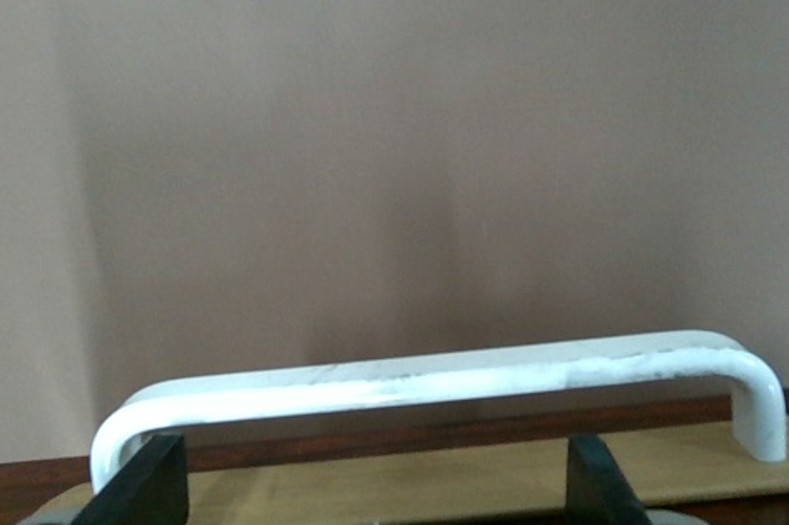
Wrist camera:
distance from camera to the white handle in inches? Digits only. 6.6
gripper cam: up or down to line up with the white handle? up
How far should the hand move laterally to line up with the white handle in inches? right: 3.1
